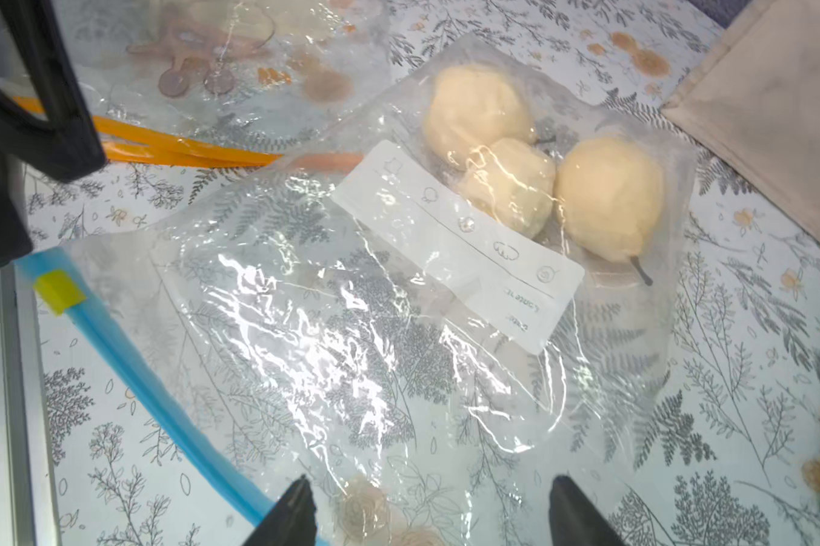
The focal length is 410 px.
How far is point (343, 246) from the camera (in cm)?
30.2
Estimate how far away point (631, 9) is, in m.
0.487
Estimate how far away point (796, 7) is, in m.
0.305
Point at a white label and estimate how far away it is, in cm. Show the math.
Position in the image: (456, 244)
Edge pixels: (433, 277), (478, 209)
Apparent size = sqrt((478 - 433)^2 + (277 - 209)^2) = 82 px
Physical size: about 5.9 cm
Depth = focal length * physical size / apparent size = 410 * 5.9 / 82 = 29.5 cm
